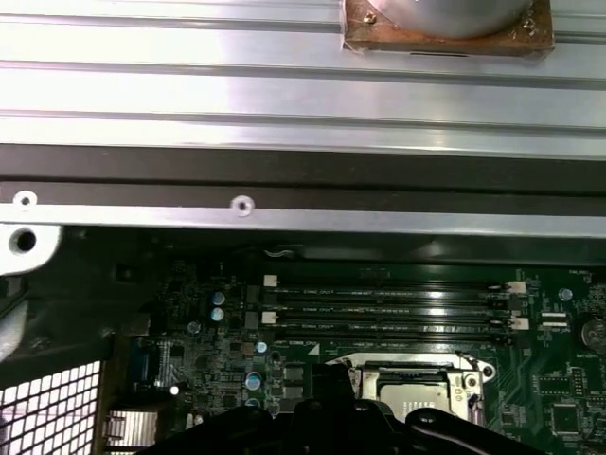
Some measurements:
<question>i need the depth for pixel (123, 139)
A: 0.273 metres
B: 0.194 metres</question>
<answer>A</answer>
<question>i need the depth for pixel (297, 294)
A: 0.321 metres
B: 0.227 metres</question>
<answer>B</answer>
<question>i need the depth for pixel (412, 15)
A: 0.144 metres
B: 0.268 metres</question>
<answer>B</answer>
